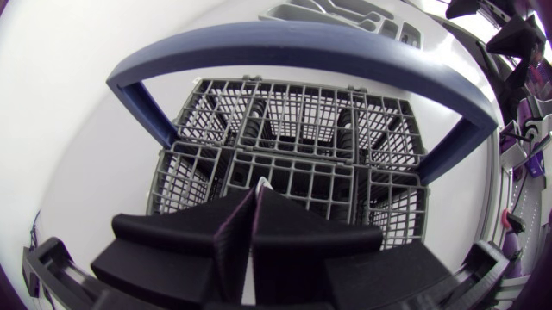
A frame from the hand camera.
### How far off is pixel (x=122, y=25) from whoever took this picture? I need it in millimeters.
roughly 347 millimeters

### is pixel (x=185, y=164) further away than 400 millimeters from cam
no

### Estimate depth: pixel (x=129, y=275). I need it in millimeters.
roughly 29 millimeters

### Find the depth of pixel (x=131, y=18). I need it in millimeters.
roughly 358 millimeters

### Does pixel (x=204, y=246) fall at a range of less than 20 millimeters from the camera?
no

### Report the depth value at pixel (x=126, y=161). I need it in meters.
roughly 0.297 meters

